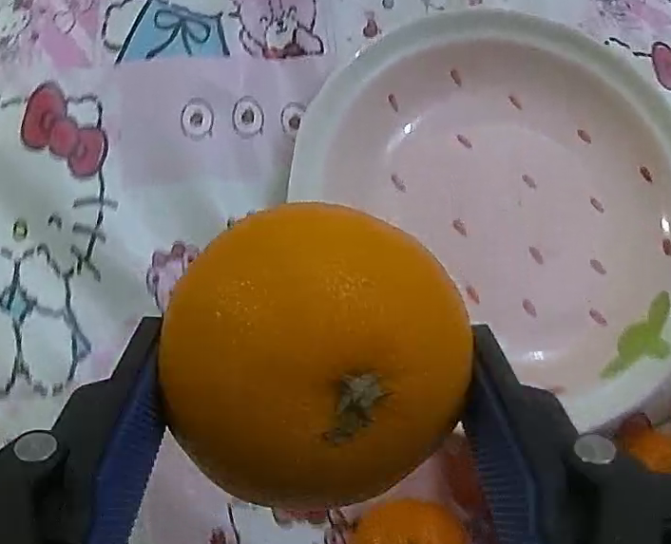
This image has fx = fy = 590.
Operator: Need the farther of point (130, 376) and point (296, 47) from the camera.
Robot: It would be point (296, 47).
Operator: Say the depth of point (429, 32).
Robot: About 261 millimetres from the camera.
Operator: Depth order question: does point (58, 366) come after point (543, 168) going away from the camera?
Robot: no
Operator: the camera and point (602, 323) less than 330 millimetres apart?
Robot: yes
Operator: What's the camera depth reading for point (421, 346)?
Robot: That's 100 millimetres.
